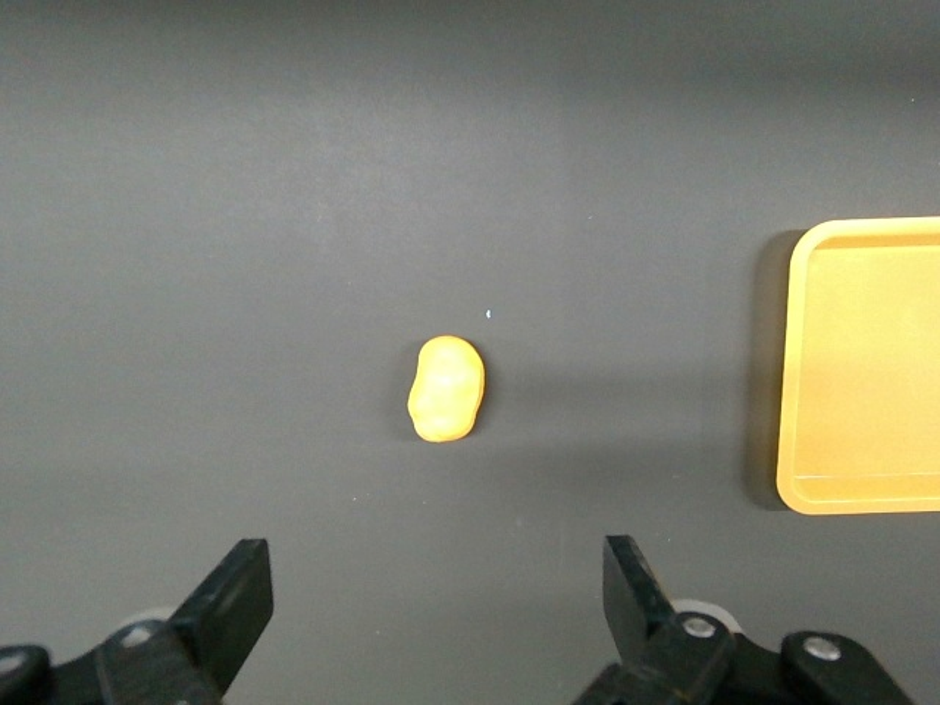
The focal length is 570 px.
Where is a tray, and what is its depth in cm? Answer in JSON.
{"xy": [859, 403], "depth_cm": 52.2}
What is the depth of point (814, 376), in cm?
51.7
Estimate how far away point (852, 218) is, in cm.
49.5
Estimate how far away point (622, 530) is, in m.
0.555
